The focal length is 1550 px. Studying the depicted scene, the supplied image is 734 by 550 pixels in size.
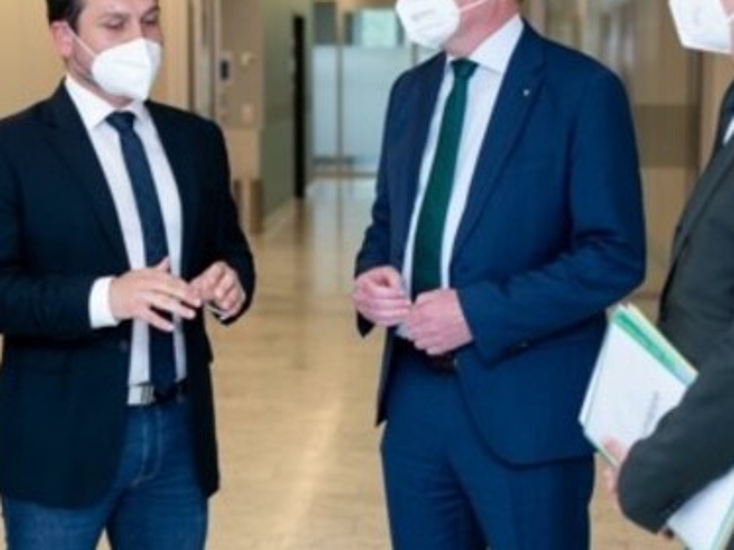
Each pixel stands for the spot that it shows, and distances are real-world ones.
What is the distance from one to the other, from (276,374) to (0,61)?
92.4 inches

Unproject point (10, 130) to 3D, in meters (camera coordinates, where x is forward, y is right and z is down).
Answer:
(2.80, -0.65, -0.26)

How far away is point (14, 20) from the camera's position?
710cm

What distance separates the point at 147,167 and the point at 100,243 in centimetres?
18

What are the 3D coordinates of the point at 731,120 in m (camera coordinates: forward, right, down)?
(2.33, 0.54, -0.23)

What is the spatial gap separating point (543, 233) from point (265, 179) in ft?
44.4

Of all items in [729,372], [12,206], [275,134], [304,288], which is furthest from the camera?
[275,134]

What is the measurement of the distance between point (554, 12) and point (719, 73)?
1607 mm

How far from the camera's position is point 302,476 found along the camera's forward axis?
618 cm

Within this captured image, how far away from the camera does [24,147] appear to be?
2.78 meters

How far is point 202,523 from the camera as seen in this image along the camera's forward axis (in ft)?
9.87

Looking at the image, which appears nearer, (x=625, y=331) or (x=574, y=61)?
(x=625, y=331)

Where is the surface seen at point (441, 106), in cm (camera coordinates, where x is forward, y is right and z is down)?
(297, 14, -32)

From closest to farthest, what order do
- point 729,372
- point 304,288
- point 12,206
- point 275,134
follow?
point 729,372 < point 12,206 < point 304,288 < point 275,134

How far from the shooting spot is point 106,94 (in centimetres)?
285

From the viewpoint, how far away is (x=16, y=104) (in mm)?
7132

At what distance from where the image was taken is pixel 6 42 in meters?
6.96

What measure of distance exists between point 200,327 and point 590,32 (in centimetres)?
823

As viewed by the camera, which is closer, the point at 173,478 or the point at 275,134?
the point at 173,478

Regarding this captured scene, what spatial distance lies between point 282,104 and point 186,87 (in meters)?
6.79

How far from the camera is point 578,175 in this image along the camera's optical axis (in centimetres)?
279

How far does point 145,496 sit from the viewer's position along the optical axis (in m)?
2.92
